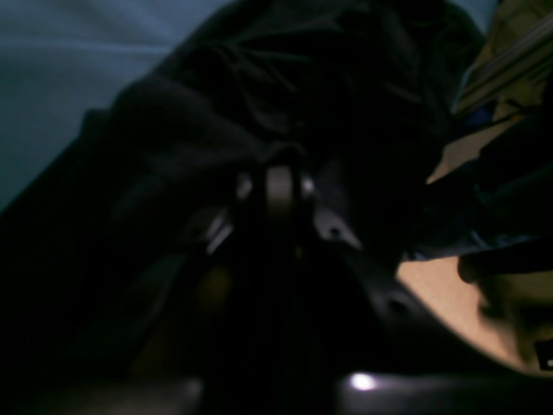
Work out how far pixel x=71, y=19 is from the camera's viewpoint.
About 18.1 cm from the camera.
Work out how far pixel x=428, y=93 is from the camera's viewpoint.
About 22.7 cm from the camera.
Work out how far pixel x=139, y=27 is from the camera's viewpoint.
About 19.6 cm from the camera.
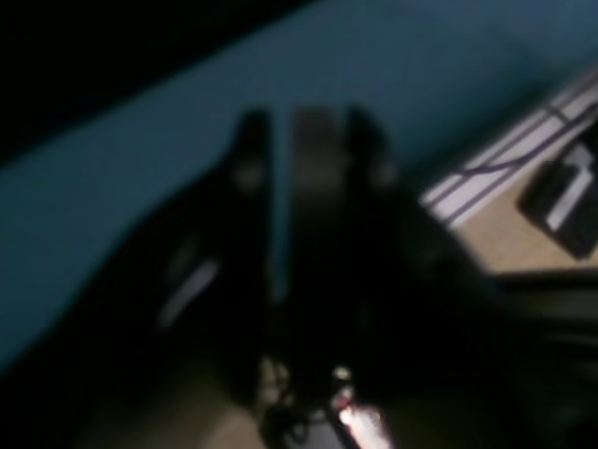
Work out how far pixel x=430, y=149 is from the camera's viewpoint.
About 18.2 cm from the camera.
Work out how far pixel x=90, y=232 is from the camera's viewpoint.
About 16.3 cm from the camera.
Work out how far pixel x=1, y=317 is from the camera's viewpoint.
About 15.8 cm from the camera.
